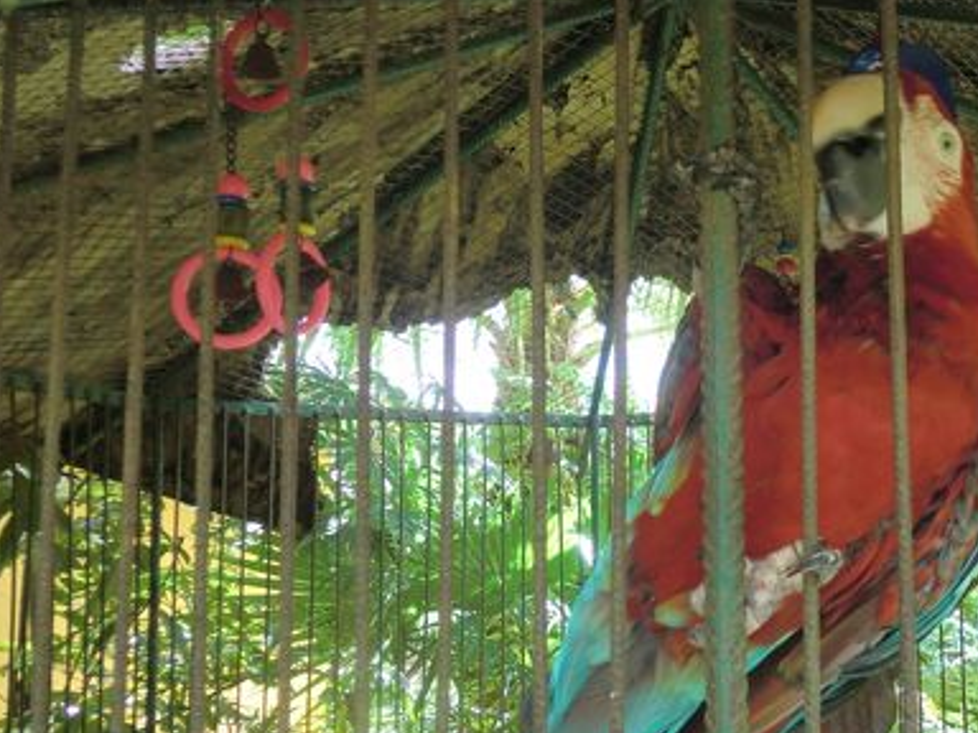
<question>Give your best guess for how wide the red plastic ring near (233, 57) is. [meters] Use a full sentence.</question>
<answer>The width across the red plastic ring near (233, 57) works out to 0.07 metres.</answer>
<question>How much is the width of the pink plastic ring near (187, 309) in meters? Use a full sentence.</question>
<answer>The span of the pink plastic ring near (187, 309) from edge to edge is 0.08 metres.</answer>
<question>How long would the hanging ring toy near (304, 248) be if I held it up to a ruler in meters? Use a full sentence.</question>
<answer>From one end to the other, the hanging ring toy near (304, 248) is roughly 0.13 metres.</answer>
